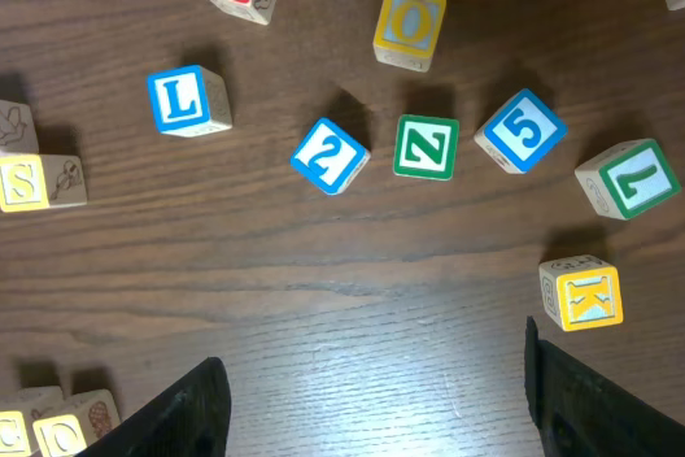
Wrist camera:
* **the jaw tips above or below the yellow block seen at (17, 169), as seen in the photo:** below
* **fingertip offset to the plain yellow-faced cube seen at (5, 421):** left: 22.0 centimeters / down: 13.9 centimeters / forward: 11.0 centimeters
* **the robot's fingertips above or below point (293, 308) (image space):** below
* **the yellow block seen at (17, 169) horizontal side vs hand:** left
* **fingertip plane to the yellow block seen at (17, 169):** 15.1 centimeters
